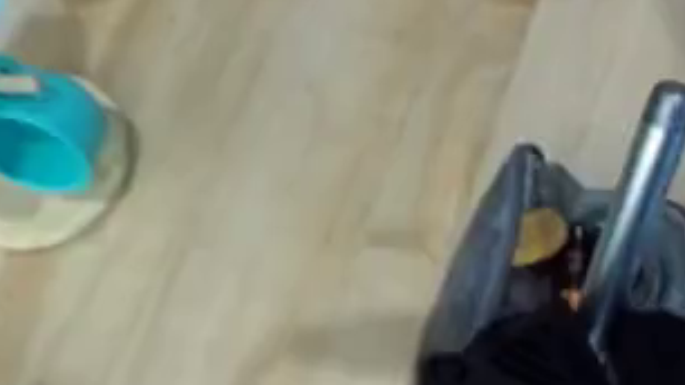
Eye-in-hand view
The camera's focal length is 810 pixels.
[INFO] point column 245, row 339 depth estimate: 410 mm.
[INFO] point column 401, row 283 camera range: 405 mm.
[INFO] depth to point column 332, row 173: 429 mm.
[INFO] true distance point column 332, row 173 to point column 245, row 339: 96 mm.
